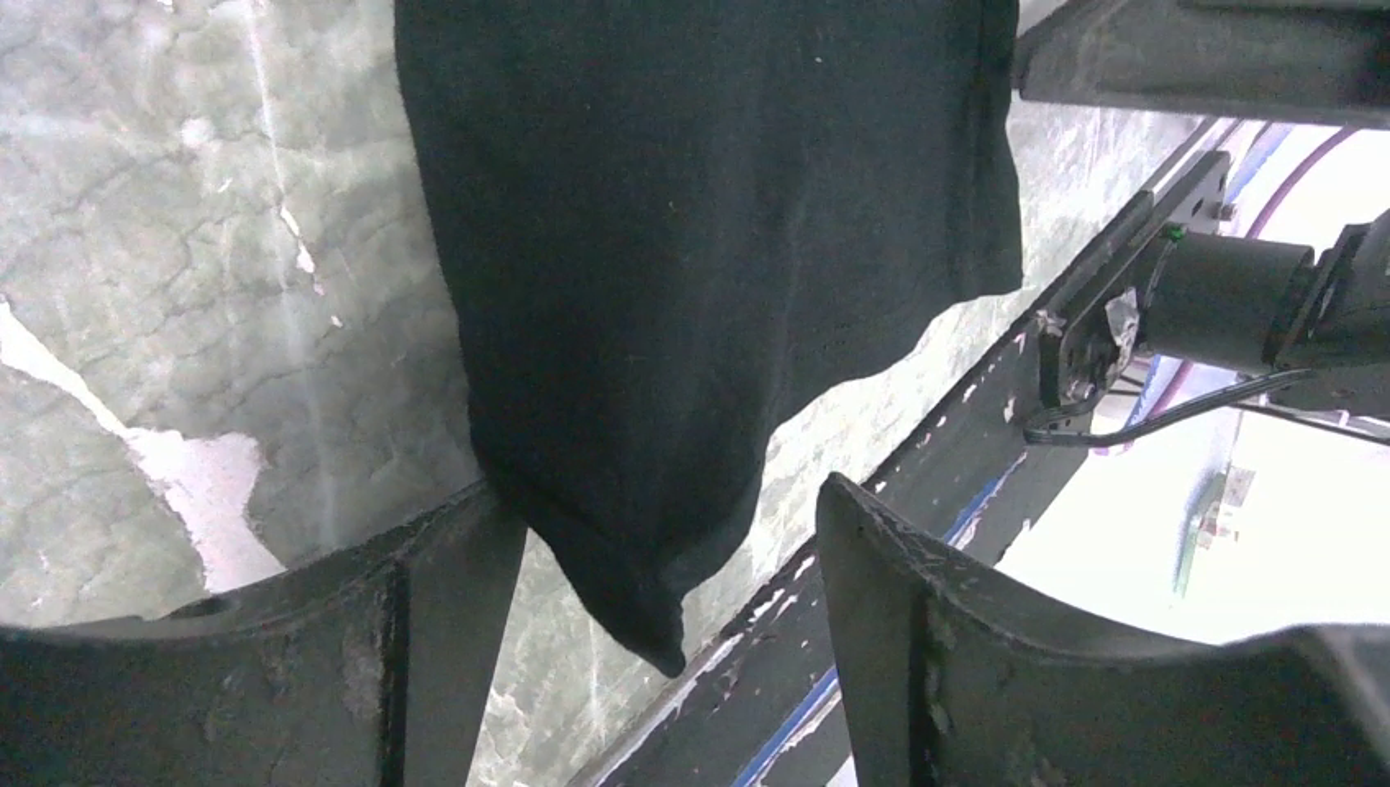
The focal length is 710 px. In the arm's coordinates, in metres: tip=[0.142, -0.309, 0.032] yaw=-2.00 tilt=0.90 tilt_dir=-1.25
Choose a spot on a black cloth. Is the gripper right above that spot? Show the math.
Black cloth: at (717, 168)
Where the gripper would land: (664, 480)
Error right in the picture ≈ 0.016 m
Error up in the picture ≈ 0.063 m
Picture right, in the arm's axes = (cos(yaw), sin(yaw)) = (cos(-2.00), sin(-2.00)) = (-0.416, -0.909)
Picture up, in the arm's axes = (-sin(yaw), cos(yaw)) = (0.909, -0.416)
Move = error right × picture right + error up × picture up = 0.016 × (-0.416, -0.909) + 0.063 × (0.909, -0.416) = (0.051, -0.041) m
Goal = tip + move = (0.142, -0.309) + (0.051, -0.041) = (0.193, -0.350) m
Distance to move = √(0.051² + (-0.041)²) = 0.065 m
Lined up (within 0.02 m)? 0.065 ≥ 0.02, so no
